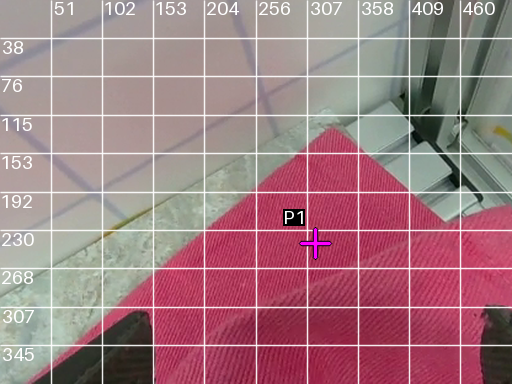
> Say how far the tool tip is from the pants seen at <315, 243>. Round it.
10 cm from the fingertips.
